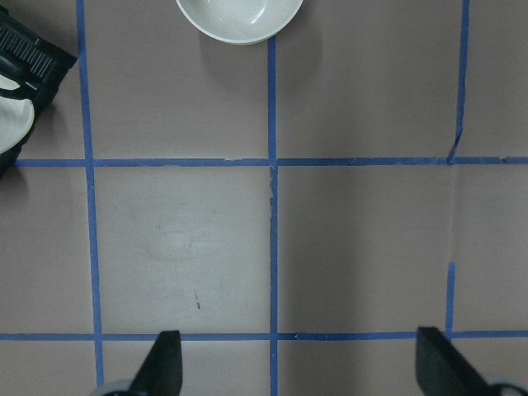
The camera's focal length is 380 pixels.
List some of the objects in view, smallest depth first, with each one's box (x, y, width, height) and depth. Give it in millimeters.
1. white plate: [0, 74, 35, 80]; 450 mm
2. black dish rack: [0, 6, 77, 171]; 457 mm
3. white bowl: [177, 0, 126, 45]; 467 mm

